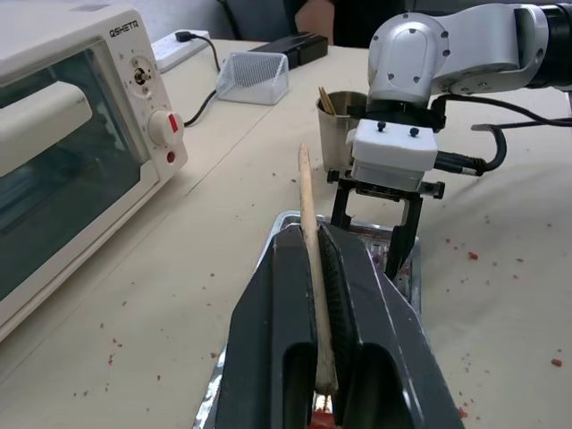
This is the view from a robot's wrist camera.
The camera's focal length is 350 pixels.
which farther the spot at pixel [298, 266] vs the cup at [340, 124]: The cup at [340, 124].
proximity winner the spot at pixel [314, 365] vs the spot at pixel [60, 67]: The spot at pixel [314, 365].
the spot at pixel [290, 209] to the spot at pixel [113, 40] depth separation: 3.5 inches.
the spot at pixel [483, 312] camera range: 10.2 inches.
camera range to the spot at pixel [501, 19]: 9.3 inches.
